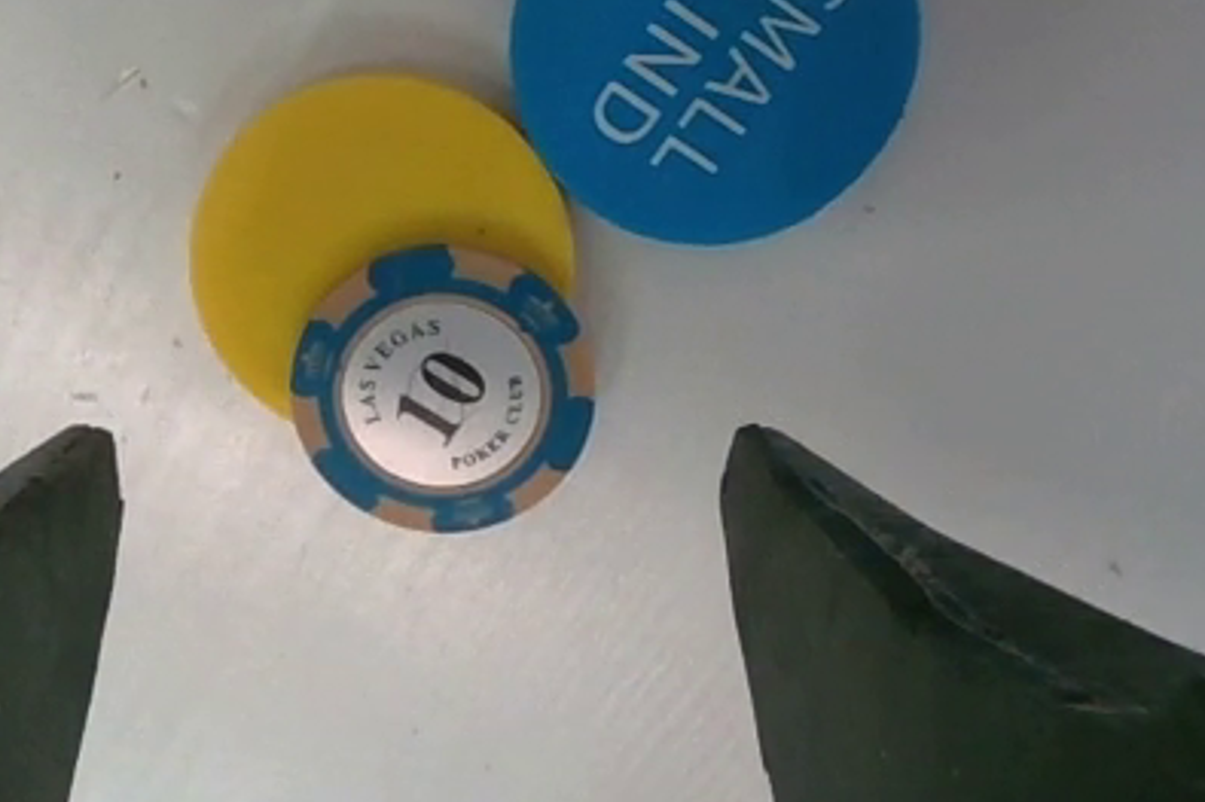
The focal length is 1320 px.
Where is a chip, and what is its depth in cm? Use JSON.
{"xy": [446, 361], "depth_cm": 17.0}
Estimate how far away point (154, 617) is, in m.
0.19
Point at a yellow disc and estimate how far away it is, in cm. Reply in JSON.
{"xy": [373, 169], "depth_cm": 16.7}
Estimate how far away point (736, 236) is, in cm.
16.7
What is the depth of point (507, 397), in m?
0.17
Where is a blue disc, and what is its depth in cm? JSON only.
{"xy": [715, 7], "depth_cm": 15.8}
